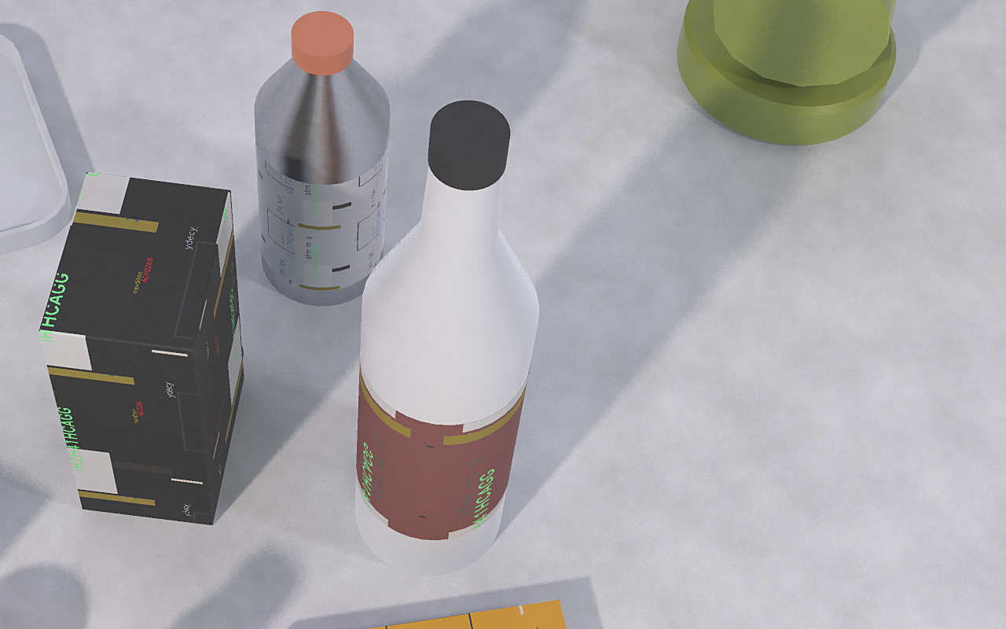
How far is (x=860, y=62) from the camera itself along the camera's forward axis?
3.217 feet

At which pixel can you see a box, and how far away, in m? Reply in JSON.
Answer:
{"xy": [147, 346], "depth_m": 0.729}

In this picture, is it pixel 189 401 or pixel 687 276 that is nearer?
pixel 189 401

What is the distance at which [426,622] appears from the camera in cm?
82.2

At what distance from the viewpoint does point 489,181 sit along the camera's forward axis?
637mm

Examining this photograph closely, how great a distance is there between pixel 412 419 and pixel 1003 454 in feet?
1.211

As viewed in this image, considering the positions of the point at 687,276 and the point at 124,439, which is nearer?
the point at 124,439

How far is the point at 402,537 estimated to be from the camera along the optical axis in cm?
82.9

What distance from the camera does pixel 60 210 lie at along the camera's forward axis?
0.947m

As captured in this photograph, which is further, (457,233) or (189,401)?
(189,401)

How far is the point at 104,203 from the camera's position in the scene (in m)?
0.768

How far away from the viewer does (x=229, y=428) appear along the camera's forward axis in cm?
87.8

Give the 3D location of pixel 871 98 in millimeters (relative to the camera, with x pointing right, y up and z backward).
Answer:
(224, 131, -1030)

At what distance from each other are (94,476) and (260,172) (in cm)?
17.6

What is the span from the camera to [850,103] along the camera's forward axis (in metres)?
1.021

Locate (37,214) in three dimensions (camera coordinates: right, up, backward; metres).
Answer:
(-0.263, 0.057, -0.959)

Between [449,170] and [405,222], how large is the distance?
354 millimetres

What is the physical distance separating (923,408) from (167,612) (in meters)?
0.423
